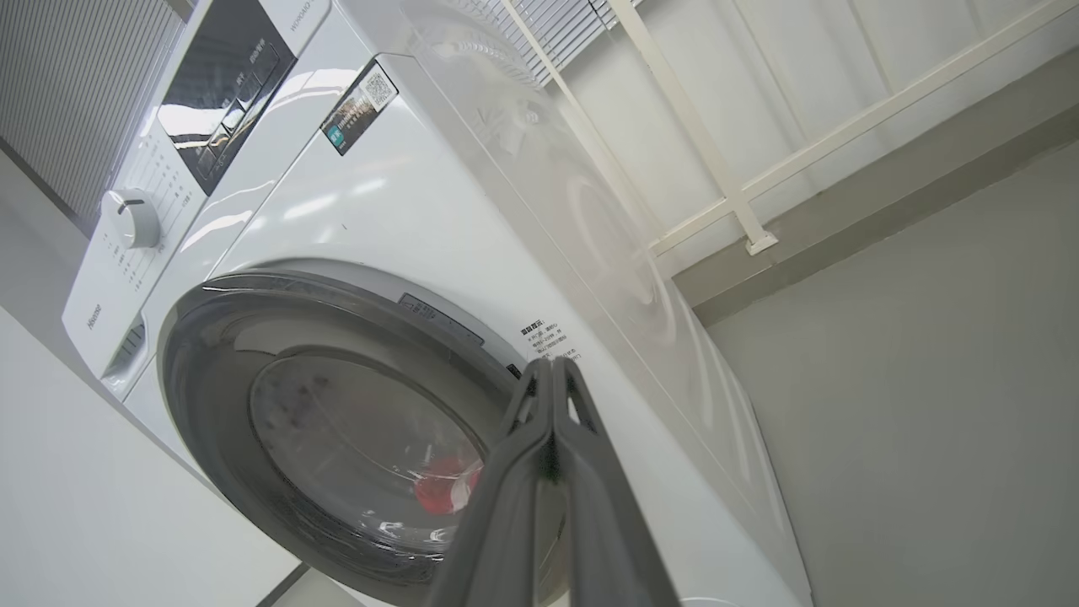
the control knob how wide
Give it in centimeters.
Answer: About 4.3 centimetres.
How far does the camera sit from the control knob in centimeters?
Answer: About 36.0 centimetres.
